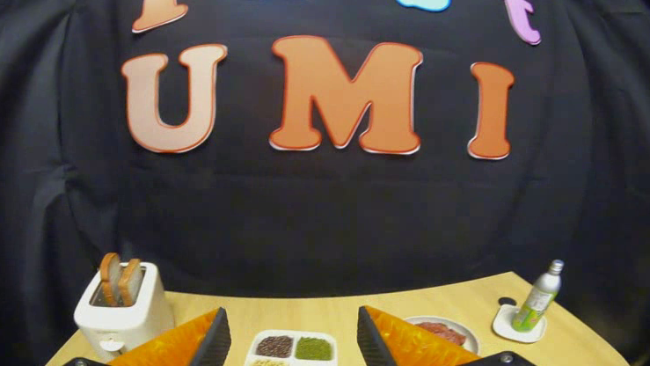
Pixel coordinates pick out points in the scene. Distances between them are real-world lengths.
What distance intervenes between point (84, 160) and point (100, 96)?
22.5 centimetres

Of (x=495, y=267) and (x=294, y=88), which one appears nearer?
(x=294, y=88)

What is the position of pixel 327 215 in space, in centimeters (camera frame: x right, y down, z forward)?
(0.8, 9.5, 74.0)

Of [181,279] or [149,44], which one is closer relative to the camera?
[149,44]

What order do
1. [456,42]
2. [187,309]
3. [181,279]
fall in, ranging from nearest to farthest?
1. [187,309]
2. [456,42]
3. [181,279]

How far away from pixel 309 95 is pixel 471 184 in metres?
0.518

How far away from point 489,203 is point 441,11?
64.5 centimetres

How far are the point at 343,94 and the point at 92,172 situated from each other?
2.482 feet

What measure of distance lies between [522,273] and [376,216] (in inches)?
27.78

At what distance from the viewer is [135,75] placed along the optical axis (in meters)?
0.601

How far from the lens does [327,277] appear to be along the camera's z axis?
0.792 metres

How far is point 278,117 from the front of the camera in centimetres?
66.4

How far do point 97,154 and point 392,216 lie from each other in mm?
881

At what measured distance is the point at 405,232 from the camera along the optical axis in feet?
2.522

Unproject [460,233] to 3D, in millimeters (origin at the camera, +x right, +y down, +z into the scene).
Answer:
(410, 168, 787)

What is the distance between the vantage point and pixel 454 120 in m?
0.695

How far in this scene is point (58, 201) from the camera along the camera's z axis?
1.877ft

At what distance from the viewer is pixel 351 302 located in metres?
0.669

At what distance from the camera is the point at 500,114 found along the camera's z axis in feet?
2.294

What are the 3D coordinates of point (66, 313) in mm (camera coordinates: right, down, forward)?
(-823, 487, 544)

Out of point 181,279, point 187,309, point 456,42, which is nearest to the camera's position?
point 187,309

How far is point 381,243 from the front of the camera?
2.529ft

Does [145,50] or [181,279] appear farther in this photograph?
[181,279]
